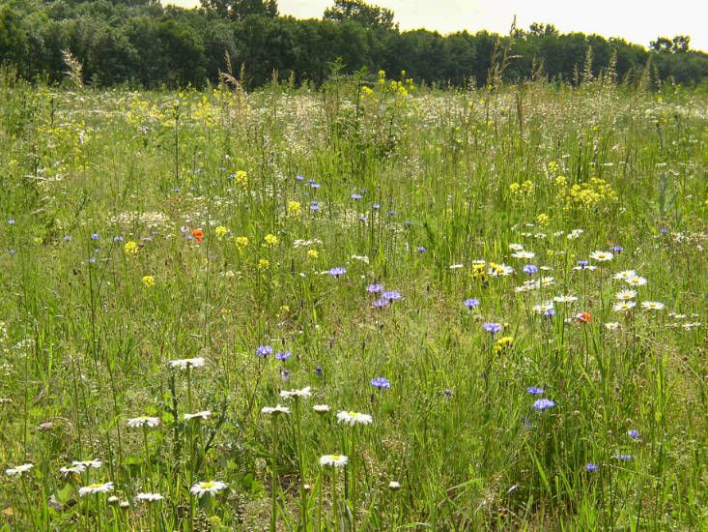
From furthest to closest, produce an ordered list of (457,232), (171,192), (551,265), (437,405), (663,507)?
(171,192) → (457,232) → (551,265) → (437,405) → (663,507)

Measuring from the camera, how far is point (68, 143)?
20.3ft

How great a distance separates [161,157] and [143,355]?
421 centimetres

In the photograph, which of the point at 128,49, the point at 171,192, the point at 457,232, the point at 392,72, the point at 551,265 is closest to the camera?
the point at 551,265

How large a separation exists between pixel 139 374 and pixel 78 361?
25 cm

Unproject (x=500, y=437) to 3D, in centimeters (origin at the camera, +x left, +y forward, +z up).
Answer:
(-48, 206, -56)

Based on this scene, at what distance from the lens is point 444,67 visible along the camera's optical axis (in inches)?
2790

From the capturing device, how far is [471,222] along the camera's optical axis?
4.06 metres

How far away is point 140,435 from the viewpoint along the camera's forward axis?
82.5 inches

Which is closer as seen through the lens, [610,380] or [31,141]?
[610,380]

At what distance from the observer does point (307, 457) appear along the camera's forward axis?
85.0 inches

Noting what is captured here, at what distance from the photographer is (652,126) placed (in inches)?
315

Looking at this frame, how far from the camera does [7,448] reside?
7.18ft

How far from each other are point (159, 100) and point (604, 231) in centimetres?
1143

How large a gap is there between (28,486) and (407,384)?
125cm

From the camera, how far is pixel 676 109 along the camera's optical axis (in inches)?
433

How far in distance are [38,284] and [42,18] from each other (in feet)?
157

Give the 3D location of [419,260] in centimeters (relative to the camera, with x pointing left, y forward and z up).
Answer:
(-39, 376, 3)

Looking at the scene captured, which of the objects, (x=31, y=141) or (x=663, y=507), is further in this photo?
(x=31, y=141)

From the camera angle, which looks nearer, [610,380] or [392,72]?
[610,380]

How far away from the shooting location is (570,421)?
83.9 inches

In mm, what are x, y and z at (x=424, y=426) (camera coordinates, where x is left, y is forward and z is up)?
(-219, 1964, -497)

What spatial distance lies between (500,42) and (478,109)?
2.61 meters
